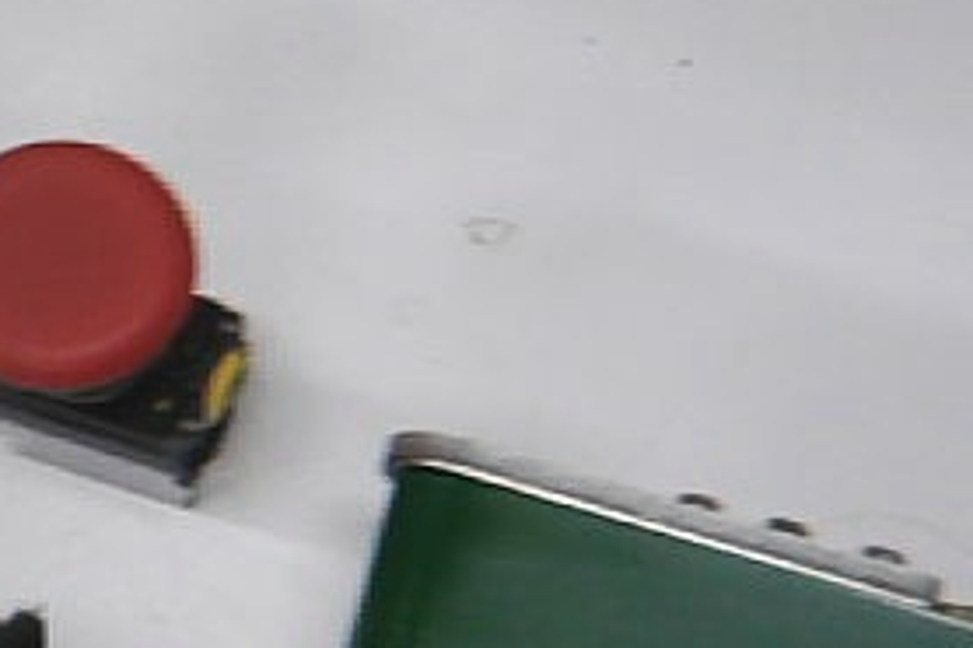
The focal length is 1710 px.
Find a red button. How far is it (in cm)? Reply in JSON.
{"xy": [64, 257], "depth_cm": 24.3}
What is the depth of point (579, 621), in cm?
23.8
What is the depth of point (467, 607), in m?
0.237
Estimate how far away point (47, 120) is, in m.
0.330
